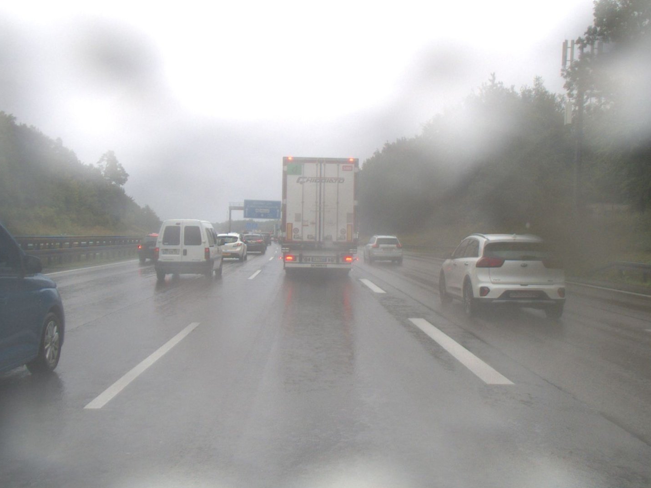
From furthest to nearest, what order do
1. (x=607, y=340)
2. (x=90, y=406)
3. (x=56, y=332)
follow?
(x=607, y=340) → (x=56, y=332) → (x=90, y=406)

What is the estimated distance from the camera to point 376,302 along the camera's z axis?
2486 cm

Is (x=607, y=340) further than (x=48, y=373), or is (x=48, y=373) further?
(x=607, y=340)

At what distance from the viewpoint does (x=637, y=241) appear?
33657mm

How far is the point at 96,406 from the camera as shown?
6456 mm

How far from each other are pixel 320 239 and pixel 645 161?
2140cm

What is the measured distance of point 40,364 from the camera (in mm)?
7569

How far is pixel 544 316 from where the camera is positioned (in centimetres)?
1248

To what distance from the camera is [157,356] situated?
908 cm

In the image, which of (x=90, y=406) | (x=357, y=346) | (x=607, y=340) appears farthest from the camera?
(x=357, y=346)

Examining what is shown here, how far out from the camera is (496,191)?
225 ft

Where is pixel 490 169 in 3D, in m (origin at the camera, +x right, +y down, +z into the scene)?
(15.40, -6.62, 68.47)

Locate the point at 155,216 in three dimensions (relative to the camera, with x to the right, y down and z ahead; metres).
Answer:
(-5.29, -0.81, 22.85)

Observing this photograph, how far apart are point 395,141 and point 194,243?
24.5 feet

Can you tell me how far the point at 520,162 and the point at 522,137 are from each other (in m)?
2.71

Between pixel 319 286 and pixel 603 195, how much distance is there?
57.5m

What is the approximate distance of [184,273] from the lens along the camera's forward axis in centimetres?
2342

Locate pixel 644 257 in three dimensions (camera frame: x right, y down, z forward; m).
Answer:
(13.52, 0.54, 30.98)

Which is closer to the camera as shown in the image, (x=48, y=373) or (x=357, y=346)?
(x=48, y=373)

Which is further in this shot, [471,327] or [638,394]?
[471,327]

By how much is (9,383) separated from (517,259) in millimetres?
8431

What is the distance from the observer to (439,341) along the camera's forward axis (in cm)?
1065

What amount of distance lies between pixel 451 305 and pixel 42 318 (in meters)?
7.03
